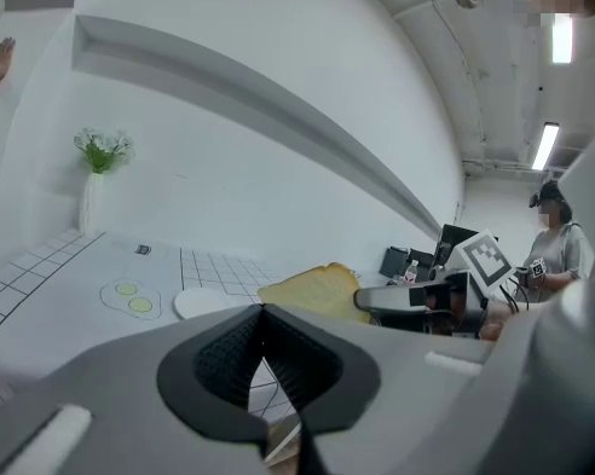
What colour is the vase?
White
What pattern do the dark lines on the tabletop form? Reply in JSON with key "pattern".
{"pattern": "grid"}
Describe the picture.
A wrist-camera view of a white table with a slice of bread held by another gripper, a white plate, a fried-egg design and a vase of flowers, with a person standing in the background.
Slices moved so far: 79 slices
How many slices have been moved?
79 slices
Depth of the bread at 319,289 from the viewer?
about 23.3 cm
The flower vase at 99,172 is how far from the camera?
about 35.1 cm
